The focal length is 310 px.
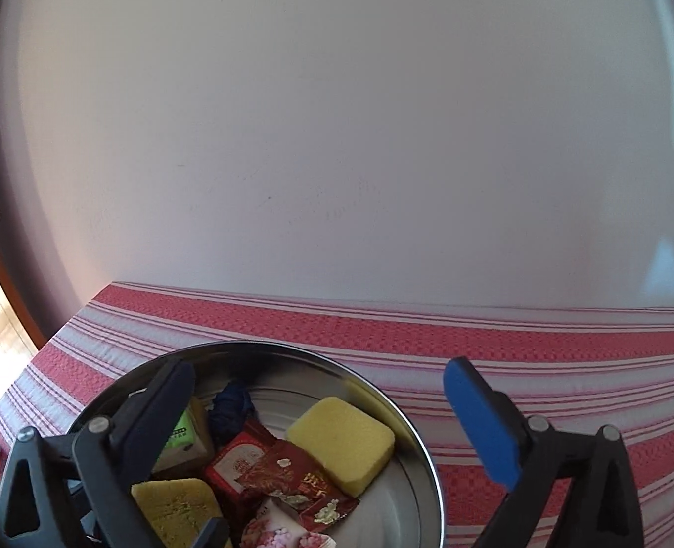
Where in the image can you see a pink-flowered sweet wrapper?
(287, 544)

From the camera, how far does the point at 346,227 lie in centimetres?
33.8

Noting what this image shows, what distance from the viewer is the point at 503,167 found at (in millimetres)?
267

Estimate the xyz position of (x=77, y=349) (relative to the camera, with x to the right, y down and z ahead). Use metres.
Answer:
(-0.376, 0.112, 0.312)

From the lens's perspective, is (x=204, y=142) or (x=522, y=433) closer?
(x=522, y=433)

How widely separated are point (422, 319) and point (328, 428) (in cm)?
19.8

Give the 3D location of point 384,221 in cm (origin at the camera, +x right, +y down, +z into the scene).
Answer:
(5.3, -5.8, 32.6)

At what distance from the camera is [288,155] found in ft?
0.999

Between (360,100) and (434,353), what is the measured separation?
26.9 centimetres

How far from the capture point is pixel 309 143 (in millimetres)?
294

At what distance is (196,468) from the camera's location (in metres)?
0.175

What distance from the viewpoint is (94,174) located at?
0.355m

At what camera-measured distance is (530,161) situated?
0.839 feet

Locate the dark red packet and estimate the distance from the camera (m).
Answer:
(296, 479), 0.166 m

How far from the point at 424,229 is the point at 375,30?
21.6cm

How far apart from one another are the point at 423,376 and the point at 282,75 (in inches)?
13.12

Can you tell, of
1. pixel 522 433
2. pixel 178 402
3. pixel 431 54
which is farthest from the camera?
pixel 431 54

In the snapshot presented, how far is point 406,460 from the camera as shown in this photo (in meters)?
0.177

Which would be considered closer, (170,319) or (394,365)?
(394,365)
